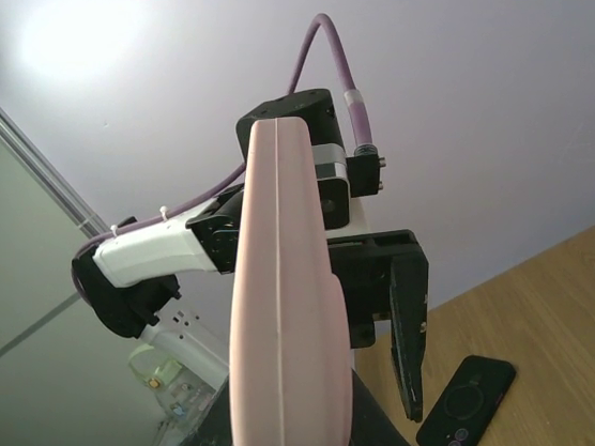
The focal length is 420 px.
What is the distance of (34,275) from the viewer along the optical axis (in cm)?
91.0

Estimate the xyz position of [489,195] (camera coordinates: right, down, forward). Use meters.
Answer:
(0.333, -0.048, 0.731)

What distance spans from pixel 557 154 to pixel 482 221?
159 mm

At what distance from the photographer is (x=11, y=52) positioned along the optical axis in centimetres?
71.5

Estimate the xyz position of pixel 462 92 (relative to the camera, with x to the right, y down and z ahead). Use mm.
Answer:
(265, -209, 676)

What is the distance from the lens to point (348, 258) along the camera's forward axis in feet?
0.763

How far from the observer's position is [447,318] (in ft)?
2.323

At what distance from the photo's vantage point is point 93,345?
38.50 inches

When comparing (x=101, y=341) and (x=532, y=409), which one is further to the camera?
(x=101, y=341)

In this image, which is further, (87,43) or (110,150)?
(110,150)

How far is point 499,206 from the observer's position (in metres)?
0.737

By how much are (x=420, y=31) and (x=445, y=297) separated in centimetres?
47.8

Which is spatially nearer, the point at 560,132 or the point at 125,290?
the point at 125,290

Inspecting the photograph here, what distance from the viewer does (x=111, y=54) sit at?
27.57 inches

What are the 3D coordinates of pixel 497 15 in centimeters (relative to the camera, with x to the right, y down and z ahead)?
(29.8, -31.0, 63.2)

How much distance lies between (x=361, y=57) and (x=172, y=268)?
457 millimetres

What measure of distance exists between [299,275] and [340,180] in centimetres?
13.7

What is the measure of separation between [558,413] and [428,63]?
513 millimetres

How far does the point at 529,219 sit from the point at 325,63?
0.444 meters

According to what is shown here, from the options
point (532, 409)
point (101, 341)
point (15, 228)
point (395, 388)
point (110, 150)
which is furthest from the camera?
point (101, 341)

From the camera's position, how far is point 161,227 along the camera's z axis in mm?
423

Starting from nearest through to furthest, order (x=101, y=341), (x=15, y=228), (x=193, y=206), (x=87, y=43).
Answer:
1. (x=193, y=206)
2. (x=87, y=43)
3. (x=15, y=228)
4. (x=101, y=341)

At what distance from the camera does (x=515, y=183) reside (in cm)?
72.0
